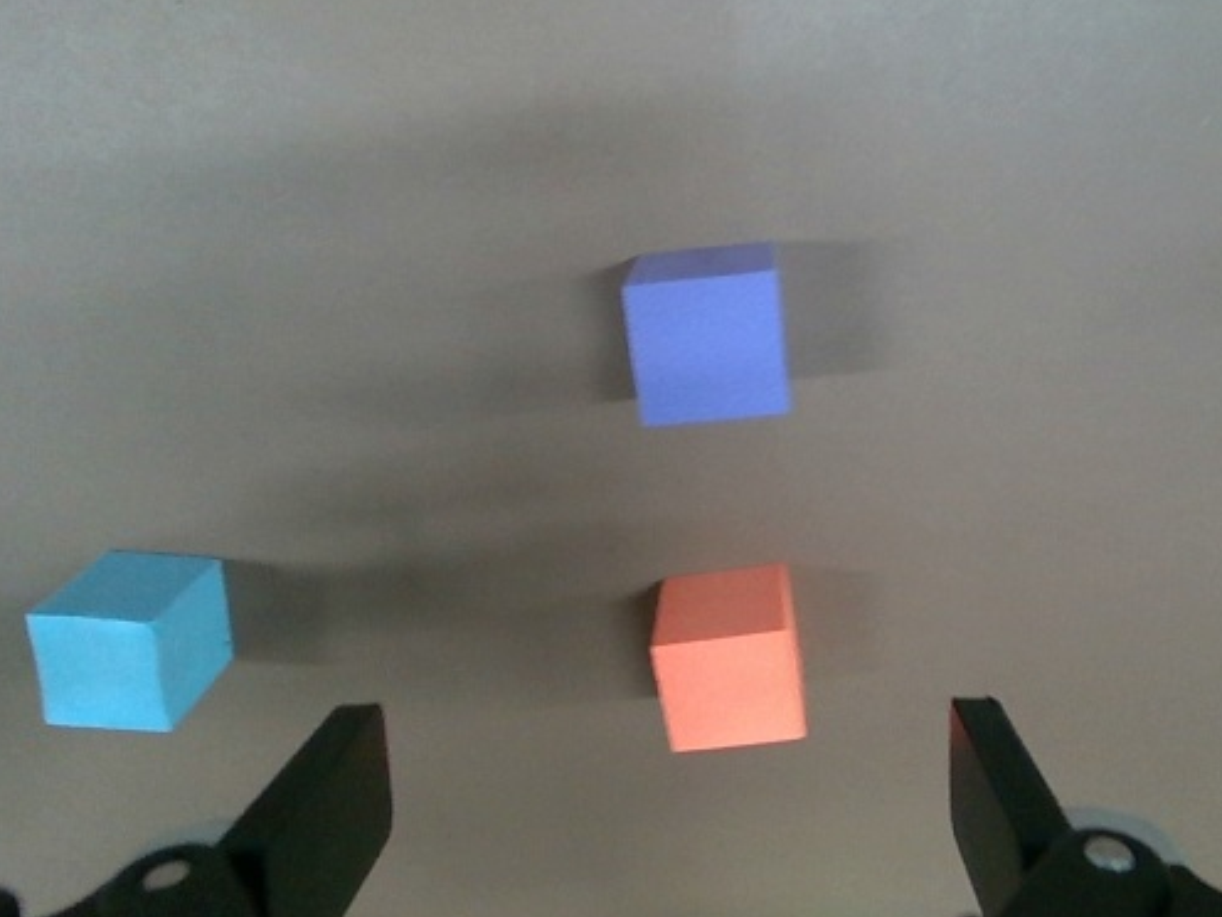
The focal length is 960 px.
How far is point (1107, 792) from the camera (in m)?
0.524
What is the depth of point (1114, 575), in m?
0.477
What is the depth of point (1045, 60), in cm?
39.5
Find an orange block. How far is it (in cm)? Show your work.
Location: (723, 642)
Edge pixels: (714, 572), (737, 745)
Size in pixels = sqrt((737 - 714)^2 + (745 - 572)^2) = 175 px
True size ≈ 8.1 cm
Distance = focal length * true size / size in pixels = 960 * 8.1 / 175 = 44.4 cm
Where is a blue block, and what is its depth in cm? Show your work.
Location: (131, 642)
Edge pixels: (130, 553), (130, 728)
Size in pixels = 728 - 553 = 175 px
True size ≈ 8.6 cm
Distance = focal length * true size / size in pixels = 960 * 8.6 / 175 = 47.2 cm
